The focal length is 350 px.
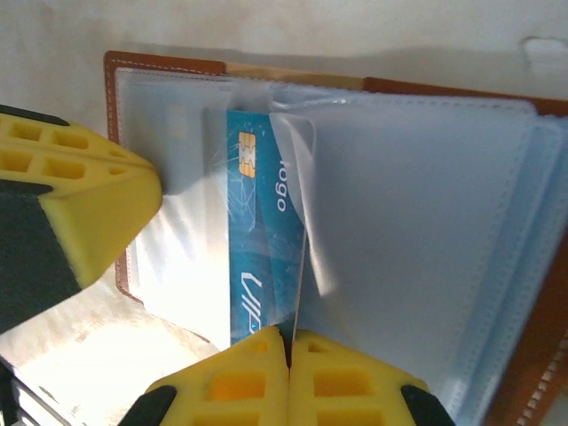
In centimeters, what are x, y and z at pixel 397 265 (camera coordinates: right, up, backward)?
(2.8, -1.2, -8.7)

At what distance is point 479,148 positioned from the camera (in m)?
0.07

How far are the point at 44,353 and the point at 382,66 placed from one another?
27.4 centimetres

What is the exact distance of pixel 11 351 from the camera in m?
0.27

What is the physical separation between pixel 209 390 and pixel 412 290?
53 mm

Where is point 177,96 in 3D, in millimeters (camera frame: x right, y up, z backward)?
(-35, 40, -115)

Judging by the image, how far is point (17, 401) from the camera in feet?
0.94

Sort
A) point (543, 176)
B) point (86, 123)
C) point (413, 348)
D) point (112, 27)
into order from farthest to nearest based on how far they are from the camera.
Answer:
point (86, 123) > point (112, 27) > point (413, 348) > point (543, 176)

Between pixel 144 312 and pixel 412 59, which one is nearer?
pixel 412 59

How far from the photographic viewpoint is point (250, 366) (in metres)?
0.07

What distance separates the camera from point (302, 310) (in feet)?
0.33

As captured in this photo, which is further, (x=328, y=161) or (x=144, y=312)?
(x=144, y=312)

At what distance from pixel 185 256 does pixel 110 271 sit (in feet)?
0.21

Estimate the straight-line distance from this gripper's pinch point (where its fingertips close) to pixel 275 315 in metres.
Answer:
0.01

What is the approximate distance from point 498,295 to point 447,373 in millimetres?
25

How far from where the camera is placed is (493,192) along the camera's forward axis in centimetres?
7.2

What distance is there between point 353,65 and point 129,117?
8.8cm

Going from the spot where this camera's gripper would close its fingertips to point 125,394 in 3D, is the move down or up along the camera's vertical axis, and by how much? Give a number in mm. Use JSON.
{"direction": "down", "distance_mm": 62}

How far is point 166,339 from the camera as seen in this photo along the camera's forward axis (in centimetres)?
15.9

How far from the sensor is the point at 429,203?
79 mm

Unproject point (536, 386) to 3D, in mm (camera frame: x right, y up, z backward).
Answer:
(60, -40, -82)

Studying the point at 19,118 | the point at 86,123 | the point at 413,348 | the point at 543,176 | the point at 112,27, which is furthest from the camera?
the point at 86,123

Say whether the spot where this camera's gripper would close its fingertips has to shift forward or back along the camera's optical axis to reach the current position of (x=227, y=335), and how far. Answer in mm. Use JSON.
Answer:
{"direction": "forward", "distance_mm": 37}

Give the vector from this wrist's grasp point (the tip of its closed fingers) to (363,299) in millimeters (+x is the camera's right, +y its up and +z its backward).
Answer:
(21, 13, 0)

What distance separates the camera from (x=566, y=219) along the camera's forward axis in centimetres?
6.9

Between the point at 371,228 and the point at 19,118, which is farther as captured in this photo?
the point at 19,118

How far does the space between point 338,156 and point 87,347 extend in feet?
0.64
